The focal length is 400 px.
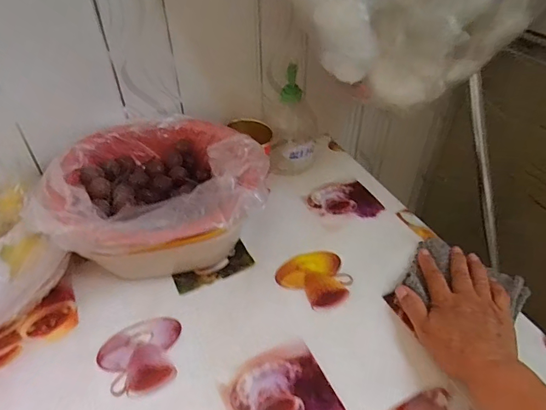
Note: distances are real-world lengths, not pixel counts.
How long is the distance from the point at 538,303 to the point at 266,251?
2.020 feet

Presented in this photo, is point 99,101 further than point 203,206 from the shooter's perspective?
Yes

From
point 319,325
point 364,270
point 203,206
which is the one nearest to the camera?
point 203,206

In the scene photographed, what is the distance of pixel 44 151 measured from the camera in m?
0.531

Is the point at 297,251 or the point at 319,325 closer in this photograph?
the point at 319,325

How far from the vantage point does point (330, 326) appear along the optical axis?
43.9cm

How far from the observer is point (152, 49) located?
1.648 feet

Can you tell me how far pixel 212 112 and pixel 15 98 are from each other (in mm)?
247

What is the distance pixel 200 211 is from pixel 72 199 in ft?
0.447

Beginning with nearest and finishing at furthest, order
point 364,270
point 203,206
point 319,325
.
point 203,206 → point 319,325 → point 364,270

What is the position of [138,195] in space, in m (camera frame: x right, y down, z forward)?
(-0.167, -0.011, 0.497)

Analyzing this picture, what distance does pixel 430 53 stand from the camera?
450 mm

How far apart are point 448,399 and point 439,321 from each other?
0.071 metres

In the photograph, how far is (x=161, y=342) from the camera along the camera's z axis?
0.428 m

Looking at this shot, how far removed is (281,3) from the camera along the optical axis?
1.760 ft

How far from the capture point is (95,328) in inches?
17.36

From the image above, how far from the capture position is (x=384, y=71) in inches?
18.19

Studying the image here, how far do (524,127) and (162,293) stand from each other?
762 millimetres

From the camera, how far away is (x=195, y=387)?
39.2cm

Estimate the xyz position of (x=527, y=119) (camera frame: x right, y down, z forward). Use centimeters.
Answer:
(50.6, -17.1, 79.8)

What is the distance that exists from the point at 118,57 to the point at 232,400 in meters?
0.409

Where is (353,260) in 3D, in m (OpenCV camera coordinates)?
(0.101, 0.070, 0.505)
